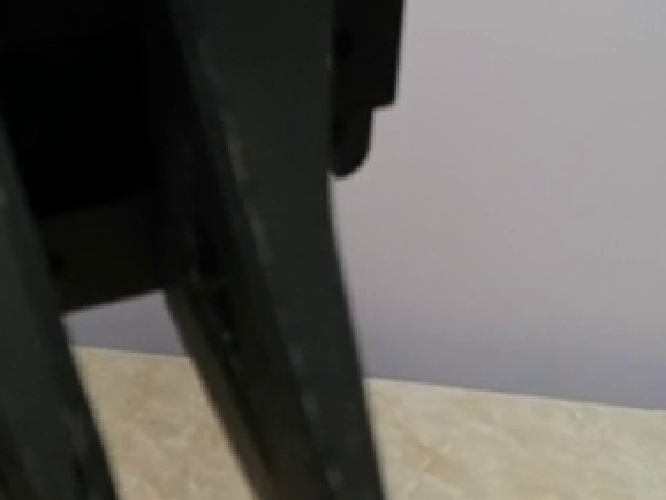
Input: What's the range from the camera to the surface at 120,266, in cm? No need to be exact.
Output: From where the picture was taken, the surface at 120,266 is about 17 centimeters away.
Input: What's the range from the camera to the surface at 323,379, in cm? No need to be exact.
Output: From where the picture was taken, the surface at 323,379 is about 10 centimeters away.
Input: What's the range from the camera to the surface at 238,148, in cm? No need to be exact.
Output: From where the picture was taken, the surface at 238,148 is about 11 centimeters away.
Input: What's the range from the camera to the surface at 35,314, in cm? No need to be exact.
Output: From where the picture was taken, the surface at 35,314 is about 10 centimeters away.
